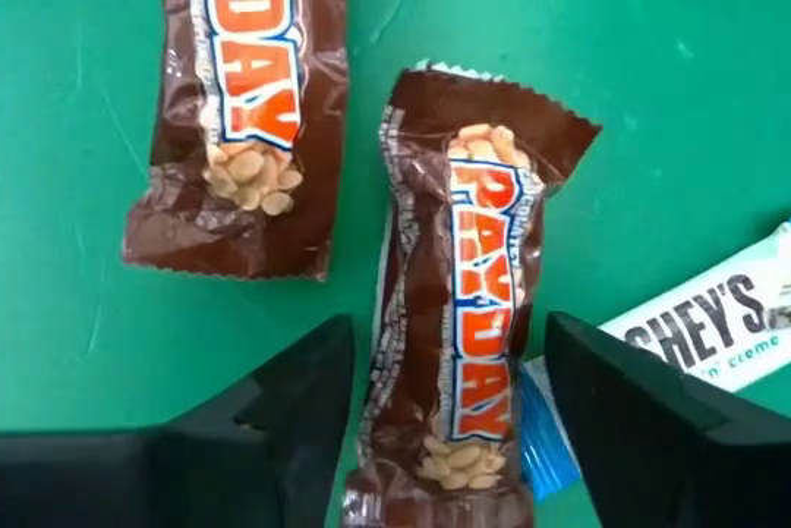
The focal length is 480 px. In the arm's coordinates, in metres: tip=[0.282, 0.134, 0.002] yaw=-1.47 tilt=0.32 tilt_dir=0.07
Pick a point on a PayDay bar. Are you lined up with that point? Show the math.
PayDay bar: at (451, 286)
Where the gripper would land: (448, 343)
Error right in the image ≈ -0.001 m
Error up in the image ≈ 0.015 m
Image right, in the arm's axes = (cos(yaw), sin(yaw)) = (cos(-1.47), sin(-1.47)) = (0.101, -0.995)
Image up, in the arm's axes = (-sin(yaw), cos(yaw)) = (0.995, 0.101)
Move = error right · image right + error up · image up = -0.001 · (0.101, -0.995) + 0.015 · (0.995, 0.101) = (0.015, 0.003) m
Goal = tip + move = (0.282, 0.134) + (0.015, 0.003) = (0.297, 0.137) m
Length of the move = √(0.015² + 0.003²) = 0.015 m
Lined up (within 0.02 m)? 0.015 < 0.02, so yes
